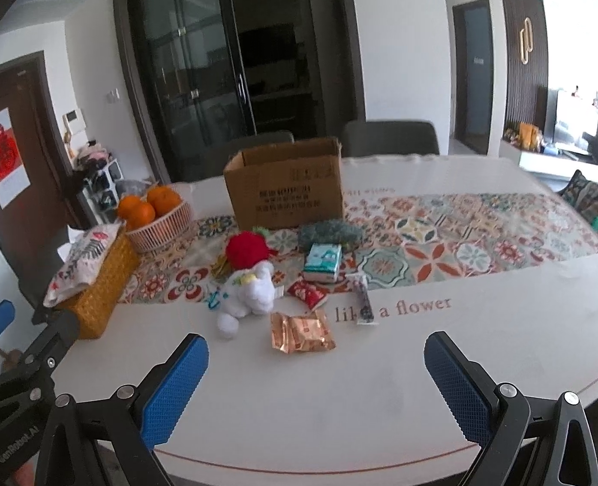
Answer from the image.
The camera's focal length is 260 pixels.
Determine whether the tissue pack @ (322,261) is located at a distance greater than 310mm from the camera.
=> yes
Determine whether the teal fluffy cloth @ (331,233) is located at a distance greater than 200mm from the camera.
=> yes
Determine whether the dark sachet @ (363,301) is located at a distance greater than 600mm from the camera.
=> no
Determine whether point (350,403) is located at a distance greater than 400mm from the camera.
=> no
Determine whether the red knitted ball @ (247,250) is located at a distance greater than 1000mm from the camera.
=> no
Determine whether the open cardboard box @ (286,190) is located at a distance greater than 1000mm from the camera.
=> no
